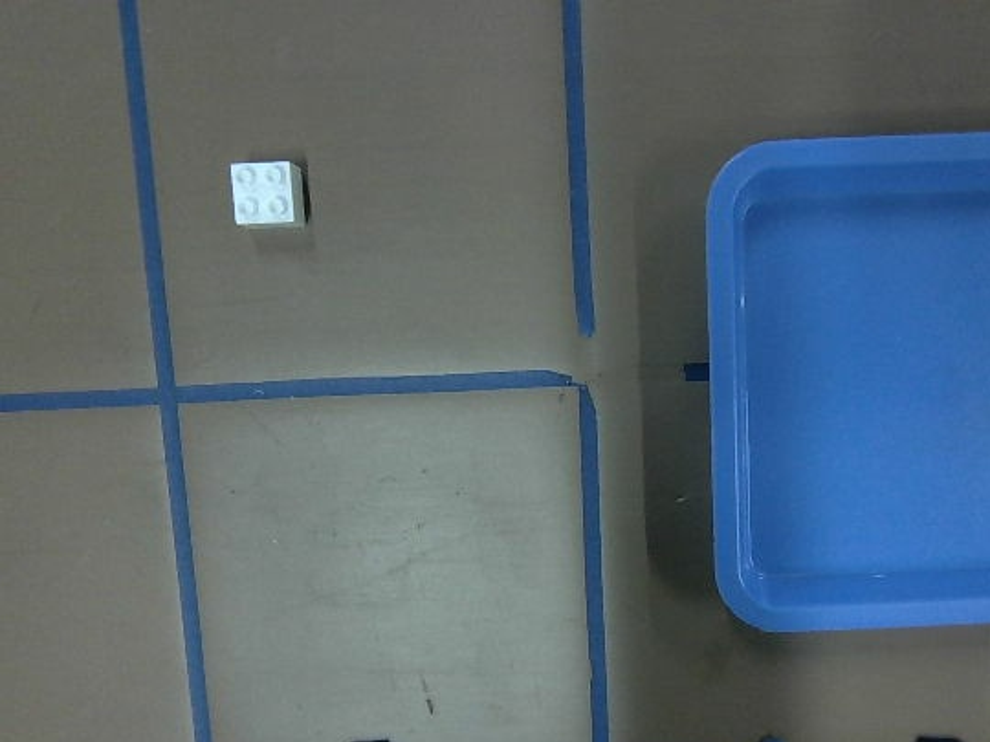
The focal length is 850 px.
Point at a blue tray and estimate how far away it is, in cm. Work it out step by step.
Position in the image: (943, 306)
Opposite edges: (938, 136), (951, 623)
Apparent size = sqrt((951 - 938)^2 + (623 - 136)^2) = 487 px
Actual size: about 26.5 cm
Depth = focal length * actual size / apparent size = 850 * 26.5 / 487 = 46.3 cm
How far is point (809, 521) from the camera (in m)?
0.500
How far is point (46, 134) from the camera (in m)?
0.471
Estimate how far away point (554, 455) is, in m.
0.495
